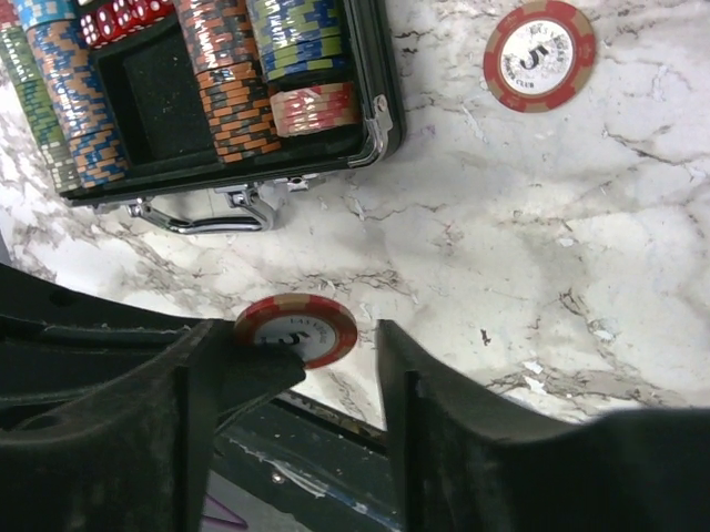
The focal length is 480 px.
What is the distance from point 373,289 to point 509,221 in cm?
8.8

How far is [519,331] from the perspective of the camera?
23.9cm

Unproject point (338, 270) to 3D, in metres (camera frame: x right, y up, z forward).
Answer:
(-0.010, -0.003, 0.285)

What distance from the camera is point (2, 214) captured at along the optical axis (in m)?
0.528

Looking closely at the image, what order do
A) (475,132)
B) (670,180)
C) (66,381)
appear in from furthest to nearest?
(475,132), (670,180), (66,381)

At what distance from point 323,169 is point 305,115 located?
28 millimetres

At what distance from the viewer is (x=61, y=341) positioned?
14.5cm

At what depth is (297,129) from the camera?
20.1cm

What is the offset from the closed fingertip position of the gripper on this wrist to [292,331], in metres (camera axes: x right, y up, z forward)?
(-0.004, -0.001, 0.002)

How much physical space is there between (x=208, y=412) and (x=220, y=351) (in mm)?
20

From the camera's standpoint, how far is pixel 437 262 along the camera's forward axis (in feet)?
0.814

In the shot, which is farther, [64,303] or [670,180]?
[670,180]

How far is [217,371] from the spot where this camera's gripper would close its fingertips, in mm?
28

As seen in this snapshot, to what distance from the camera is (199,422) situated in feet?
0.381

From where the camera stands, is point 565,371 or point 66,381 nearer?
point 66,381

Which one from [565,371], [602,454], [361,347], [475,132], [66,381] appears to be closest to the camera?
[602,454]

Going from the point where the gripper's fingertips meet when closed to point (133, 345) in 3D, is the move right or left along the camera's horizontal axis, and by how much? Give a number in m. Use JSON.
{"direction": "left", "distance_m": 0.055}

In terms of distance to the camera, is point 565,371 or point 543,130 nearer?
point 543,130

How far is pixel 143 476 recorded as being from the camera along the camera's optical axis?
7.9 cm

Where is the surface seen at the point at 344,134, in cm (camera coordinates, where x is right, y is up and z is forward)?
(-0.5, 5.6, 20.6)

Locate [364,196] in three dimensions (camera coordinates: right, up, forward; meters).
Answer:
(0.004, 0.037, 0.256)

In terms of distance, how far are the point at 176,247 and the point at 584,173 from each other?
0.284 m

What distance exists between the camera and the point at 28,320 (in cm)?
14.1

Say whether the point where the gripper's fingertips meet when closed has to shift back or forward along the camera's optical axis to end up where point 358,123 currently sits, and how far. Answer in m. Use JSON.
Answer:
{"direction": "forward", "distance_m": 0.059}

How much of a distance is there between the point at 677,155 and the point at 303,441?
11.95 inches

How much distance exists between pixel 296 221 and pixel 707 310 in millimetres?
200

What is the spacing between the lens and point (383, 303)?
0.910 ft
